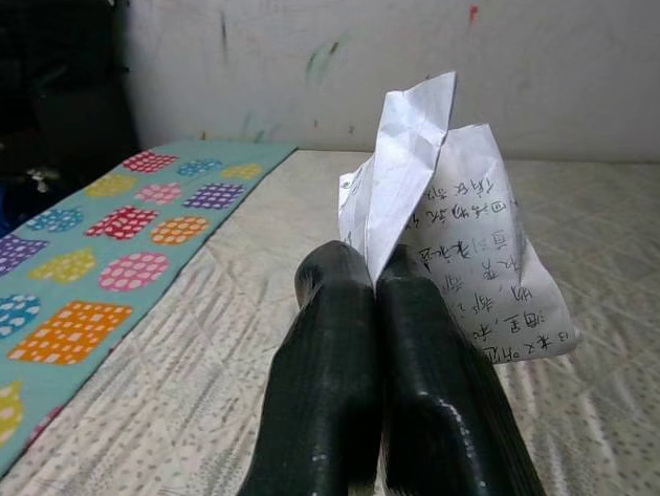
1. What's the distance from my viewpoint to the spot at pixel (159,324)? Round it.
69 centimetres.
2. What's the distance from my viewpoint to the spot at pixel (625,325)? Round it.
65 centimetres.
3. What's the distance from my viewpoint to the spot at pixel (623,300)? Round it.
69 centimetres.
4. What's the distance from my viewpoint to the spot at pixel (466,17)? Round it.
110 centimetres.
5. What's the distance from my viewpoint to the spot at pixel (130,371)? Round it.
61 centimetres.
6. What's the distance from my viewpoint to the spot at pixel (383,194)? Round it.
9 centimetres.
